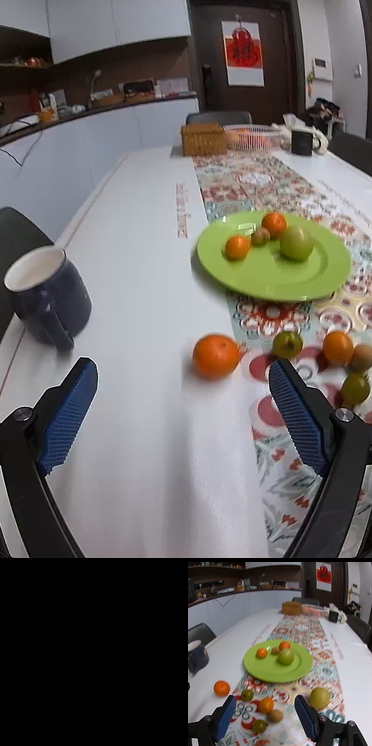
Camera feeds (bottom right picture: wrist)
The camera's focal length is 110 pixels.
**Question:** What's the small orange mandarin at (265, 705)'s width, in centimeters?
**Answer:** Roughly 3.1 centimeters

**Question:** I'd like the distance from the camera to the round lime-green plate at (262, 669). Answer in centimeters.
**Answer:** Roughly 31.3 centimeters

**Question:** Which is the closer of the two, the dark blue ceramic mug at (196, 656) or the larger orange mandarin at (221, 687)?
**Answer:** The larger orange mandarin

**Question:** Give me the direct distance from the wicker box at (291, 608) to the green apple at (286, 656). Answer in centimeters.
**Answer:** Roughly 68.0 centimeters

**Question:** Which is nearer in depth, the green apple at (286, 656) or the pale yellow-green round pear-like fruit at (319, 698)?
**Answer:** The pale yellow-green round pear-like fruit

